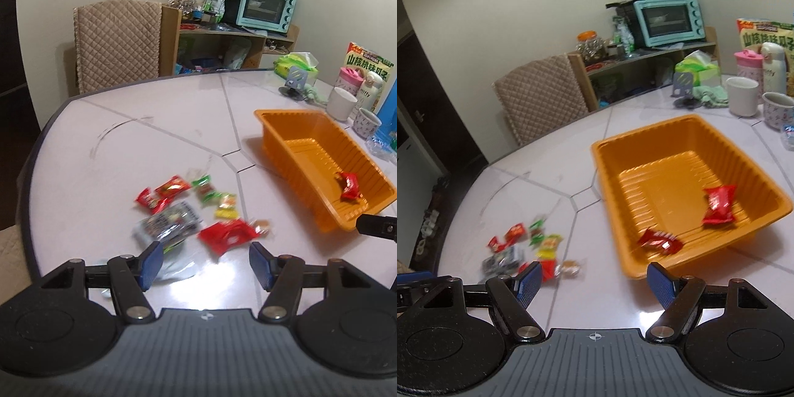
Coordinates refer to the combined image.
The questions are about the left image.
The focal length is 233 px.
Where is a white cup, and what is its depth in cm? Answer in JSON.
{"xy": [341, 102], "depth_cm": 57.5}
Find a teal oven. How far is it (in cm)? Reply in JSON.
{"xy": [265, 8], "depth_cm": 109.0}
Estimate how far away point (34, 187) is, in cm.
30.9
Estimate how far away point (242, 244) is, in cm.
31.0
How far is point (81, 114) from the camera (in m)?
0.448
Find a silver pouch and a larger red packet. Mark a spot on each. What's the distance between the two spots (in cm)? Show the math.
Silver pouch: at (169, 224), depth ≈ 28.5 cm
Larger red packet: at (228, 234), depth ≈ 28.3 cm
Difference in the image plane ≈ 7.4 cm
Depth difference = 28.5 - 28.3 = 0.2 cm
Distance = √(difference in the image plane² + depth difference²) = √(7.4² + 0.2²) = 7.4 cm
